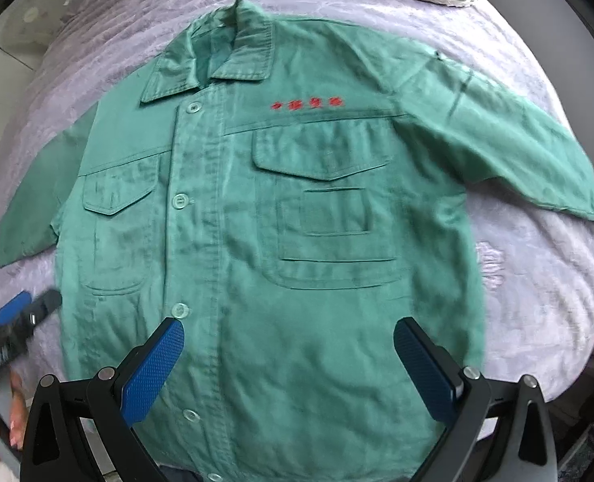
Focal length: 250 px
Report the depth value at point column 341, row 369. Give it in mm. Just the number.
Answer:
173
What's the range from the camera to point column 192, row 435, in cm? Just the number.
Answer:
17.6
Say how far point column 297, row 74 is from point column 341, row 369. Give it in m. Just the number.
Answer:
0.297
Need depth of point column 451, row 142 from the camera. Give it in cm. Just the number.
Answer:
18.9
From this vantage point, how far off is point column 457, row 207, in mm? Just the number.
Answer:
197
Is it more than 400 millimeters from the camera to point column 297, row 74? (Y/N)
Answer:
N
